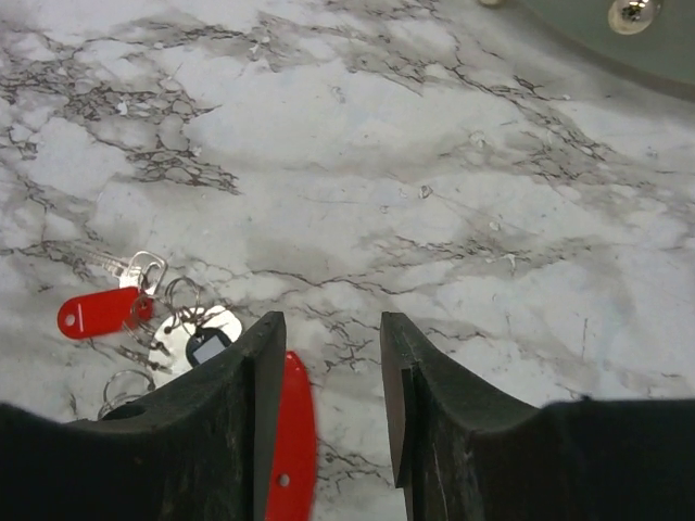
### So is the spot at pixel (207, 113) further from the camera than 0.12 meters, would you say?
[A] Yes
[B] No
A

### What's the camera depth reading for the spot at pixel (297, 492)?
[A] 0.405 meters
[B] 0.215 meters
B

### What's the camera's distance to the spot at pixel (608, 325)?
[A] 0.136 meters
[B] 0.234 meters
B

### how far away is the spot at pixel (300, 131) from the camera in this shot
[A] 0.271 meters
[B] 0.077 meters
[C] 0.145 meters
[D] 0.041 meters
A

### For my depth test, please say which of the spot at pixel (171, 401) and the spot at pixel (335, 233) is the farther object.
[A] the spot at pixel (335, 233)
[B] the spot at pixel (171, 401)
A

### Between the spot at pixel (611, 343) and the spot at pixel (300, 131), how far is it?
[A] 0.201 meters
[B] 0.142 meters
A

